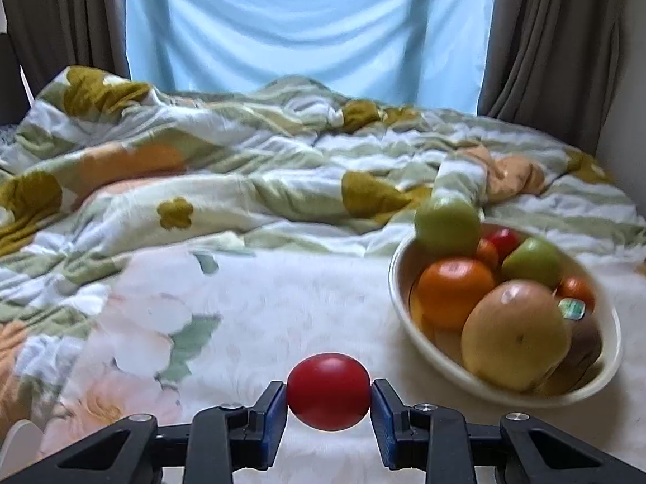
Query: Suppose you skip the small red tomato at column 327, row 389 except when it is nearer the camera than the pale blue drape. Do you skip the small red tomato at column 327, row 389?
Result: no
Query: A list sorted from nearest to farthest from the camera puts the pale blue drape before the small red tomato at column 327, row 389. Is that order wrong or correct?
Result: wrong
